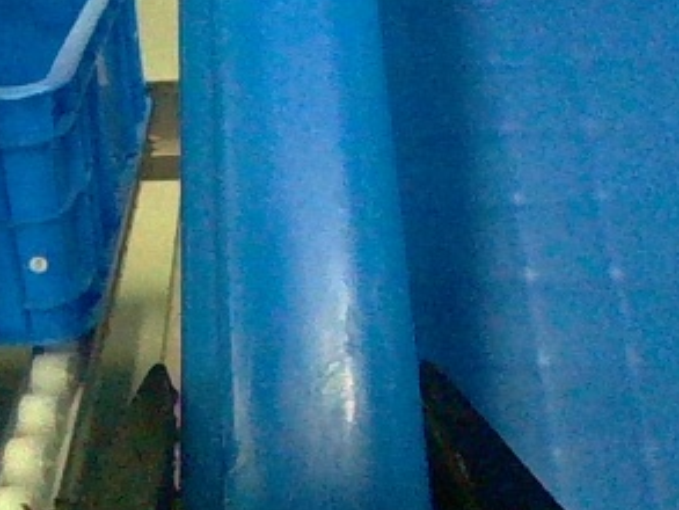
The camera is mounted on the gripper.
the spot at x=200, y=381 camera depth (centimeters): 8
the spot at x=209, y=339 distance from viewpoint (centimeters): 8
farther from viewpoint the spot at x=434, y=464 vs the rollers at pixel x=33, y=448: rollers at pixel x=33, y=448
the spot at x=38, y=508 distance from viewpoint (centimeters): 46
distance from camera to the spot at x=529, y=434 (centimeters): 23
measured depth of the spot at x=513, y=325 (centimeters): 24
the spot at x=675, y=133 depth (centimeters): 27
